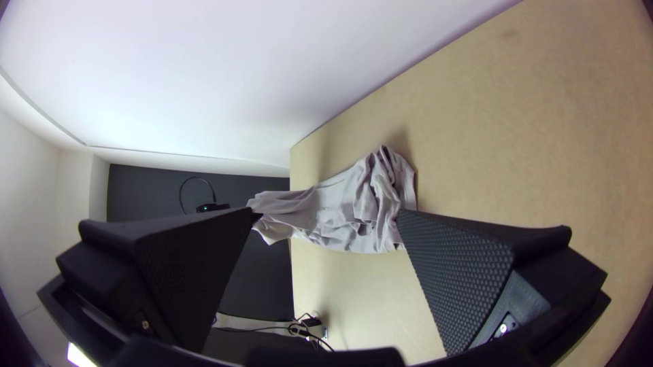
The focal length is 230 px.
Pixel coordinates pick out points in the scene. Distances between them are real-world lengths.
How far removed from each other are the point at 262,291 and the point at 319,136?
155.3 cm

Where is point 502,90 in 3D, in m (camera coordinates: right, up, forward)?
(0.240, 0.087, 0.241)

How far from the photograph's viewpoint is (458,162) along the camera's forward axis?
30.8 cm

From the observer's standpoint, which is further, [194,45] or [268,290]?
[268,290]

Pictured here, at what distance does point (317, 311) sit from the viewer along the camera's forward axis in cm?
66.8

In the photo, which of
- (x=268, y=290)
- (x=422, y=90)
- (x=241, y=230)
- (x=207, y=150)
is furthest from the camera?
(x=268, y=290)

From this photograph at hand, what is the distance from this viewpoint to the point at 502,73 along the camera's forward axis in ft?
0.783

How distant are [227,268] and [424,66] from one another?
0.422m

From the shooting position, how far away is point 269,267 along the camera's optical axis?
5.581 feet

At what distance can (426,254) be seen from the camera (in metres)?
0.078

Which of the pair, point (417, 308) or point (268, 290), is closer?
point (417, 308)

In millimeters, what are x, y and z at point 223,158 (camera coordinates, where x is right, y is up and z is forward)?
(-581, -17, 1248)

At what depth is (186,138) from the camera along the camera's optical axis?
87.1 cm

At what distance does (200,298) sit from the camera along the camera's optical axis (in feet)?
0.197

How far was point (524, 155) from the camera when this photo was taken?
0.694 feet

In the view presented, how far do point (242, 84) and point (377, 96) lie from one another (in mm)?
314

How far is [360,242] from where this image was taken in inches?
19.65

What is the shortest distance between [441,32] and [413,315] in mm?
514

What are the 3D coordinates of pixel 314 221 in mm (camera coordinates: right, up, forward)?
(-31, -194, 667)

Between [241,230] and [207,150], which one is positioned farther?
[207,150]

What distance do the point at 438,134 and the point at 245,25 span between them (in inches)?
14.32

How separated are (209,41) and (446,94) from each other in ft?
1.373

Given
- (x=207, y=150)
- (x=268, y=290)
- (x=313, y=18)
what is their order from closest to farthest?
(x=313, y=18) < (x=207, y=150) < (x=268, y=290)
